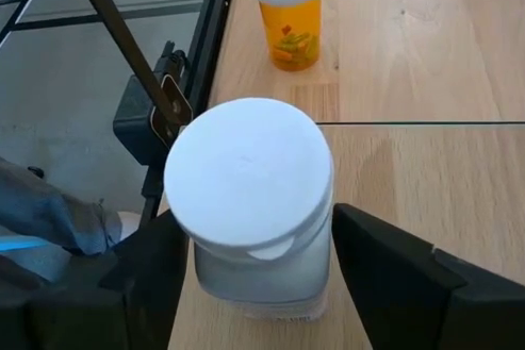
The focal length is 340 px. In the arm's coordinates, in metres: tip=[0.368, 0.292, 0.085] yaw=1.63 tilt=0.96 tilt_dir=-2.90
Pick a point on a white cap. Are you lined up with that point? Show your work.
White cap: pixel (247, 206)
Spot straight below the gripper: (269, 215)
Error right in the picture ≈ 0.001 m
Error up in the picture ≈ -0.014 m (as if seen from straight overhead; perspective puts the point's pixel above the landing spot)
Picture right, in the arm's axes = (cos(yaw), sin(yaw)) = (cos(1.63), sin(1.63)) = (-0.059, 0.998)
Picture up, in the arm's axes = (-sin(yaw), cos(yaw)) = (-0.998, -0.059)
Move = error right × picture right + error up × picture up = 0.001 × (-0.059, 0.998) + (-0.014) × (-0.998, -0.059) = (0.014, 0.002) m
Goal = tip + move = (0.368, 0.292) + (0.014, 0.002) = (0.382, 0.294) m
Distance to move = √(0.014² + 0.002²) = 0.014 m
Lined up (within 0.02 m)? 0.014 < 0.02, so yes
